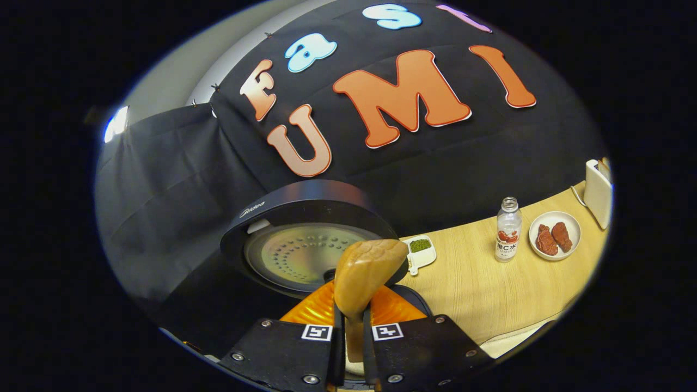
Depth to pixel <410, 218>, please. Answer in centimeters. about 63.4 centimeters
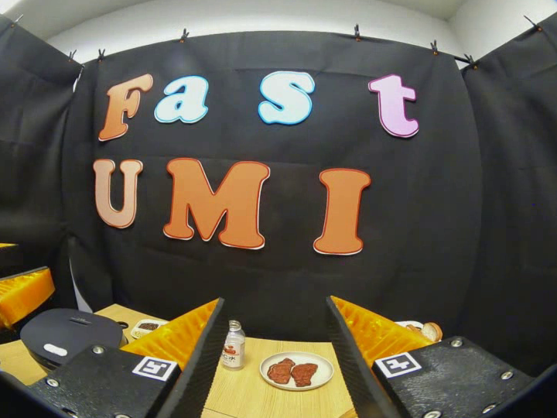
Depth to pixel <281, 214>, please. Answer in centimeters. about 78.6 centimeters
